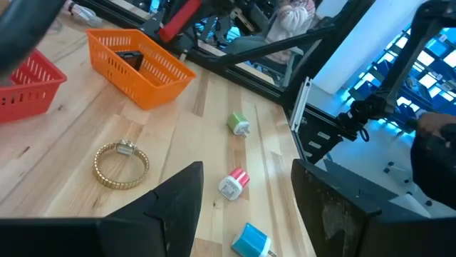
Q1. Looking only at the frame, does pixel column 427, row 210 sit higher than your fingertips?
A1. Nope.

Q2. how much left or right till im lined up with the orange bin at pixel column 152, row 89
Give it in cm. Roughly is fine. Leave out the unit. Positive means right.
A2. -12

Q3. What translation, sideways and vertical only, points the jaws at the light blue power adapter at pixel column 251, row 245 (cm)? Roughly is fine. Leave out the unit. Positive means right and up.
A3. (1, -15)

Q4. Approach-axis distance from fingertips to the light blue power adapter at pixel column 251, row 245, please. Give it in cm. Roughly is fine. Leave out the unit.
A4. 10

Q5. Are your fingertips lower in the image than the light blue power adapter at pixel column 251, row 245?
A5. Nope.

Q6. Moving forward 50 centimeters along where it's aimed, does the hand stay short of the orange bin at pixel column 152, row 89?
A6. Nope.

